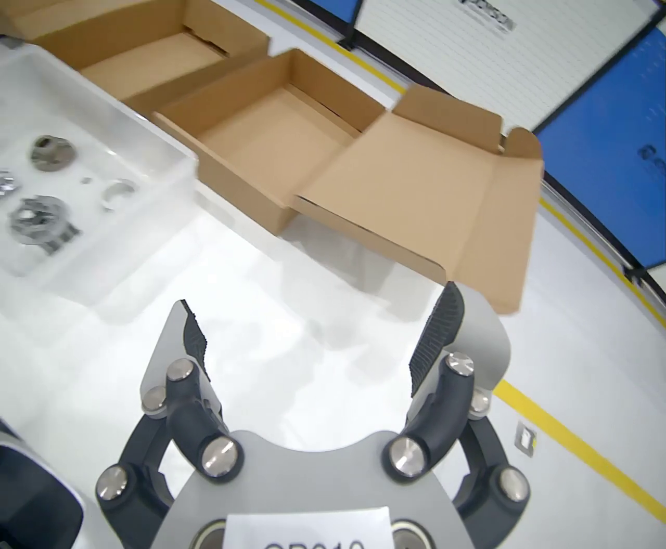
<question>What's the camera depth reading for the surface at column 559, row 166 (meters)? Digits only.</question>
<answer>1.356</answer>
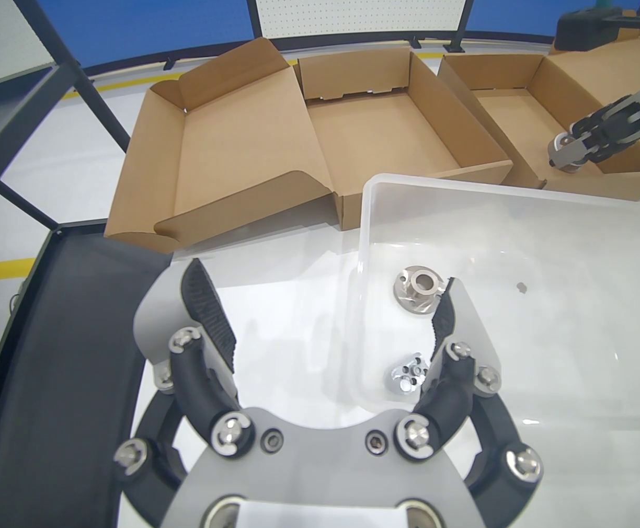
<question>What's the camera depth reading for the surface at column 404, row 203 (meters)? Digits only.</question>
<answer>0.260</answer>
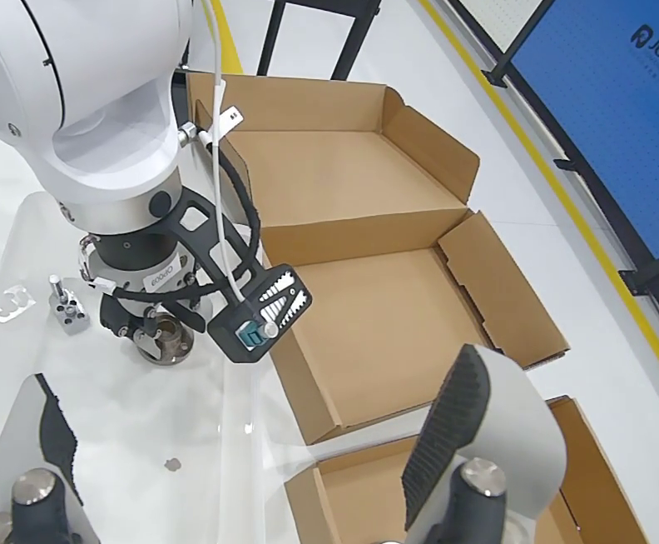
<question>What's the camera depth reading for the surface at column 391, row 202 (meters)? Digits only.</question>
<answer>0.519</answer>
